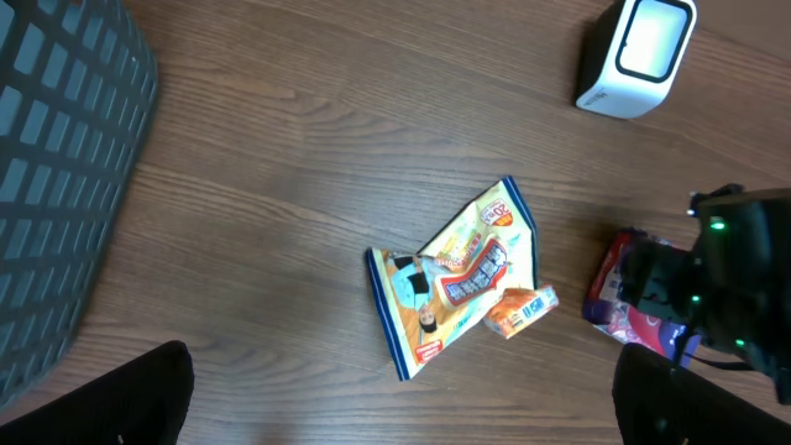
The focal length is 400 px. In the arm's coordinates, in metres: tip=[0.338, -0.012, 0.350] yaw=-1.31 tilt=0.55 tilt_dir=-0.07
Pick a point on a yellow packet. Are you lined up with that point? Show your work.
Yellow packet: at (438, 286)
Going straight down, the gripper lands at: (333, 271)
Offset right in the image ≈ 0.106 m
Offset up in the image ≈ -0.013 m
Image right, in the arm's axes = (cos(yaw), sin(yaw)) = (cos(-1.31), sin(-1.31)) = (0.258, -0.966)
Image up, in the arm's axes = (-sin(yaw), cos(yaw)) = (0.966, 0.258)
Move = offset right * image right + offset up * image up = 0.106 * (0.258, -0.966) + (-0.013) * (0.966, 0.258) = (0.015, -0.106) m
Target = tip + move = (0.338, -0.012) + (0.015, -0.106) = (0.353, -0.118) m
Distance to move = sqrt(0.015^2 + (-0.106)^2) = 0.107 m
Lined up (within 0.02 m)? 0.107 >= 0.02, so no
